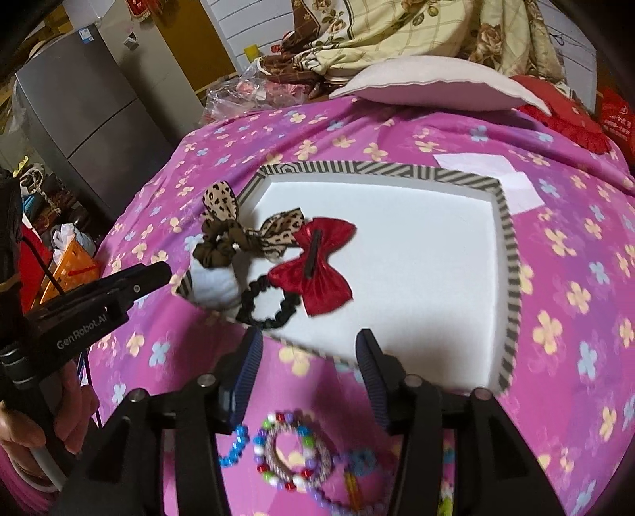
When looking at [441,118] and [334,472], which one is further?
[441,118]

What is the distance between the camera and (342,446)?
6.12 inches

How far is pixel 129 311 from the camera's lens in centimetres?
32.5

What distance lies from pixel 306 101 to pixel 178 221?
566 millimetres

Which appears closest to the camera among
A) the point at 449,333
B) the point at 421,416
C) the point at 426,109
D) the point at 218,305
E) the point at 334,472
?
the point at 421,416

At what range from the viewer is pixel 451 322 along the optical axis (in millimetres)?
180

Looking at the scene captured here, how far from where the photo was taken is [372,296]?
218 mm

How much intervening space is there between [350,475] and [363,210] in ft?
0.892

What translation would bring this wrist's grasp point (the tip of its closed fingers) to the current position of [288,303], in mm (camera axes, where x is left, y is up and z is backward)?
(18, 6, -99)

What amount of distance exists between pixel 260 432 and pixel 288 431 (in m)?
0.025

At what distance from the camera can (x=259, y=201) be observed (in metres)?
0.351

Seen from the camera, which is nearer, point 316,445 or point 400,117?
point 316,445

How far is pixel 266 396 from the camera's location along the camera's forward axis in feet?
0.647

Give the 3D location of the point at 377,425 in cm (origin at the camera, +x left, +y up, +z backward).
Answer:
(-5.6, -12.0, -15.7)

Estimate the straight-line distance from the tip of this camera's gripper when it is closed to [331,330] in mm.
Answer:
88

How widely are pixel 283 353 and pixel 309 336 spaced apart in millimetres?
29

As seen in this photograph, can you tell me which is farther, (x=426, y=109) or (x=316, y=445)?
(x=426, y=109)

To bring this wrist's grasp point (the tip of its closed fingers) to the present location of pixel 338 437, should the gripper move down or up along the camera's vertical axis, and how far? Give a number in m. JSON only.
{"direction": "down", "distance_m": 0.096}

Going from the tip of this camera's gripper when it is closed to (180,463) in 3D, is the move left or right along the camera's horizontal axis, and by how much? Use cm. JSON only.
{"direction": "left", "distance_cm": 3.3}

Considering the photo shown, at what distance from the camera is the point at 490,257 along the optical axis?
0.193m

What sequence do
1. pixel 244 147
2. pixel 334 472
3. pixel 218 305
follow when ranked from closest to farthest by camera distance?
pixel 334 472
pixel 218 305
pixel 244 147

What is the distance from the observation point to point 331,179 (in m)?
0.318

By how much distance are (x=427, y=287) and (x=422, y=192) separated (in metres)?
0.130

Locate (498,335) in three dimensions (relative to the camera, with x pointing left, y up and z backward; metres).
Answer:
(-0.161, -0.054, -0.151)

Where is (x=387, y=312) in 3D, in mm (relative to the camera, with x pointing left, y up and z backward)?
(-72, -37, -205)

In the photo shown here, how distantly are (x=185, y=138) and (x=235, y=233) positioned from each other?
69.4 centimetres

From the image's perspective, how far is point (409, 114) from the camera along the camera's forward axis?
381 millimetres
